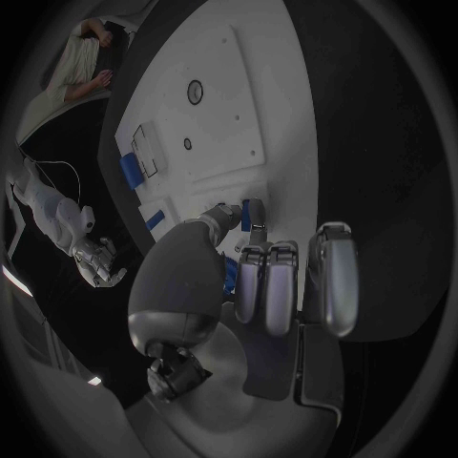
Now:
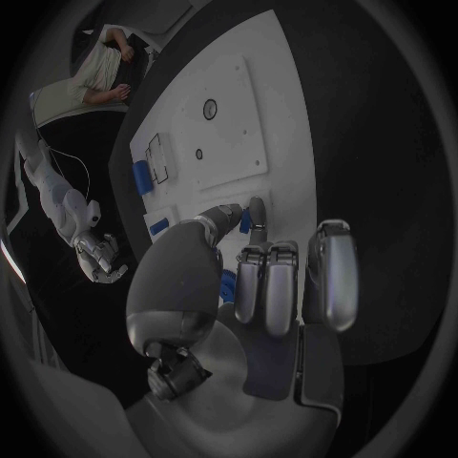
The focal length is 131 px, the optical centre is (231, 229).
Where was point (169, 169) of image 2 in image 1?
[157, 161]
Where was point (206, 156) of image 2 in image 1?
[196, 147]
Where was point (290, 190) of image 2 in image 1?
[290, 182]
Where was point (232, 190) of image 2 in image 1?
[226, 181]
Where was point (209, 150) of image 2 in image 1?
[198, 139]
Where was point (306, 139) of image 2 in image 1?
[310, 127]
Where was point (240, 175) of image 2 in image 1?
[235, 166]
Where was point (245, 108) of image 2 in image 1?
[237, 89]
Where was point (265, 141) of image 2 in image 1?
[262, 127]
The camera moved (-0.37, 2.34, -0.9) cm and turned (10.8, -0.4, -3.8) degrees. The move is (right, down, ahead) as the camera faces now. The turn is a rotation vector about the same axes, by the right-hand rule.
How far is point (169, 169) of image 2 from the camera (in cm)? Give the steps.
Match in image 1: (157, 161)
Lens distortion: too large to triangulate
Depth by eye ~ 19.4 cm
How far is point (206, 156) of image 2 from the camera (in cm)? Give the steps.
Match in image 1: (196, 147)
Lens distortion: too large to triangulate
Depth by eye ~ 15.9 cm
